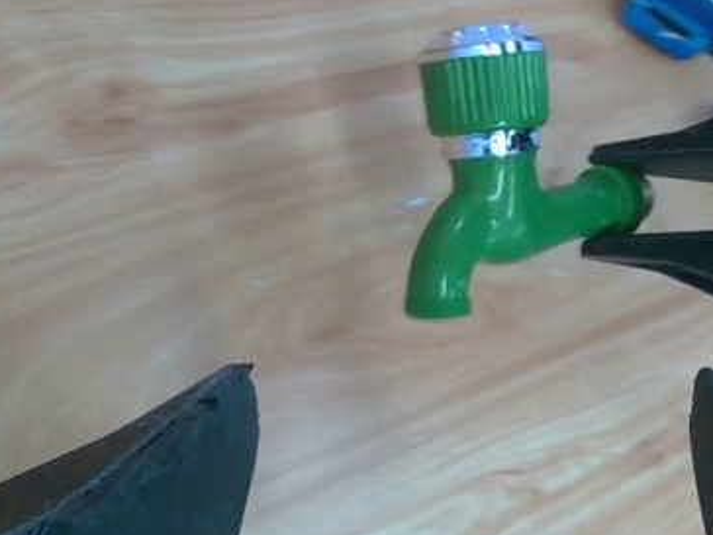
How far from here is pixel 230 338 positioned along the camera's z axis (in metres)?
0.32

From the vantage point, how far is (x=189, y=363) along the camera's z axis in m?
0.31

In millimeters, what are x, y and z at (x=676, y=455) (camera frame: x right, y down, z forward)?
(159, 93, 400)

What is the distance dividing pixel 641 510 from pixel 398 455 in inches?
5.24

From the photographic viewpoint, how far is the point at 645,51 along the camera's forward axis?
43.8 cm

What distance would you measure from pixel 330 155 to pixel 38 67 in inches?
4.27

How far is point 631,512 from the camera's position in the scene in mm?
383

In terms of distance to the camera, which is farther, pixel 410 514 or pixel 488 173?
pixel 410 514

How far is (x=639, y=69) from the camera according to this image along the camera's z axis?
0.43 meters

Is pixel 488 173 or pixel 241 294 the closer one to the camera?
pixel 488 173

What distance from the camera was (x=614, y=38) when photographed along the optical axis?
0.43m

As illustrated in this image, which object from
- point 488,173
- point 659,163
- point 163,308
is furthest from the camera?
point 163,308

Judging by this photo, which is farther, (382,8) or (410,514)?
(382,8)

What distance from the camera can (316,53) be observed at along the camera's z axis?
355mm

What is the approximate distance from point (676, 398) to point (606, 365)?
48 millimetres

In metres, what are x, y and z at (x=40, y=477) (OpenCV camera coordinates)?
(-0.035, 0.023, 0.100)

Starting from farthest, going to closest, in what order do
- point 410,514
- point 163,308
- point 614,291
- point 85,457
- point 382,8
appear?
point 614,291 → point 382,8 → point 410,514 → point 163,308 → point 85,457

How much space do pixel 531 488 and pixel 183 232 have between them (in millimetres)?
182

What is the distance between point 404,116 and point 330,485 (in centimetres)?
15.7

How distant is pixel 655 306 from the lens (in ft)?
1.35

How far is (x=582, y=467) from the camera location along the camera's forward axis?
375 mm

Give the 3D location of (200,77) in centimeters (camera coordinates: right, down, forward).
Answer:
(-5.7, -7.2, 33.3)

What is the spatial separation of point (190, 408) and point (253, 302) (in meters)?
0.20
